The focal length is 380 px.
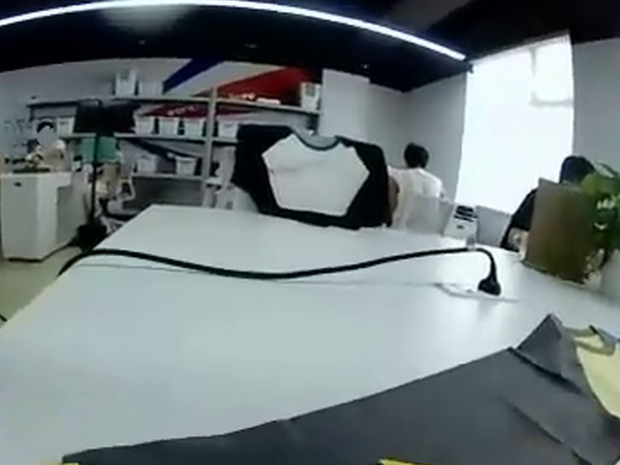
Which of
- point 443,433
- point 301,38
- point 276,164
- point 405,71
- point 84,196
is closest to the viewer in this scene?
point 443,433

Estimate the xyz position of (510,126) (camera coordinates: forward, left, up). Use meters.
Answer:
(3.391, -2.115, 1.166)

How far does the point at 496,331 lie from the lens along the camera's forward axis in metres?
0.341

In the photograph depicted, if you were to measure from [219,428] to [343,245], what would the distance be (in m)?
0.538

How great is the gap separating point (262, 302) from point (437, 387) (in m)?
0.165

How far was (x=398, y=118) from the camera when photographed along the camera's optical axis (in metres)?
5.467

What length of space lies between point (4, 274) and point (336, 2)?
4045 mm

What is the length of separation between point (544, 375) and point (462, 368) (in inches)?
3.33

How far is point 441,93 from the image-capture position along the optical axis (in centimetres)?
464.3

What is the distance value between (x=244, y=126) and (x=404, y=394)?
38.59 inches

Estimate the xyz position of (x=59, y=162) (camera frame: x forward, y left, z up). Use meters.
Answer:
(3.355, 2.630, 0.890)

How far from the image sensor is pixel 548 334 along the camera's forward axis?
12.17 inches

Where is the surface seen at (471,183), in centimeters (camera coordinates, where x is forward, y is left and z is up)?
(400.5, -186.7, 61.7)

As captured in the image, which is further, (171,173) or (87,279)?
(171,173)

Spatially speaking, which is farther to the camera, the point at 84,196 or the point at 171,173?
the point at 171,173

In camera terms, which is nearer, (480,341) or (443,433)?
(443,433)

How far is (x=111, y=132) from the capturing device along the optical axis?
3.182 metres

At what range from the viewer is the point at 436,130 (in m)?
4.761

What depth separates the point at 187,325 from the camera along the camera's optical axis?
241 millimetres

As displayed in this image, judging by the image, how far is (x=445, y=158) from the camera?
453.8 centimetres

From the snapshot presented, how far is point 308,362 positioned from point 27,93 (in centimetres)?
623.9

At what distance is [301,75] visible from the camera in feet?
16.943

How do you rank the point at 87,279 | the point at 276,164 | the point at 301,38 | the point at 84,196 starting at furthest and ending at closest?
the point at 301,38
the point at 84,196
the point at 276,164
the point at 87,279
